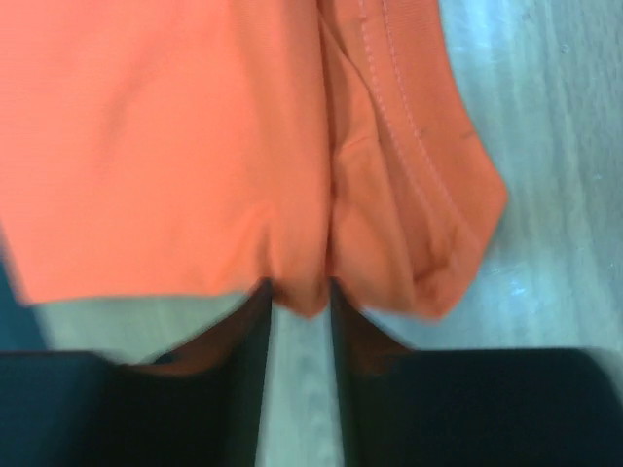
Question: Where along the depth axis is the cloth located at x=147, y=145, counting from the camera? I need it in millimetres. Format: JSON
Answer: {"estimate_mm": 165}

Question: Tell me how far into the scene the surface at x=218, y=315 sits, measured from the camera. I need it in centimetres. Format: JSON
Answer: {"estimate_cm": 20.8}

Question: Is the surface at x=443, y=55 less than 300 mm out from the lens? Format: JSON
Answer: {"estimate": true}

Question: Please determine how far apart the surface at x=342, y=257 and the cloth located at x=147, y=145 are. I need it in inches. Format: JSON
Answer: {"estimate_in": 3.8}

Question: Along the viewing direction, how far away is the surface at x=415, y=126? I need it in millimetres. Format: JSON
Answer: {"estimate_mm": 138}

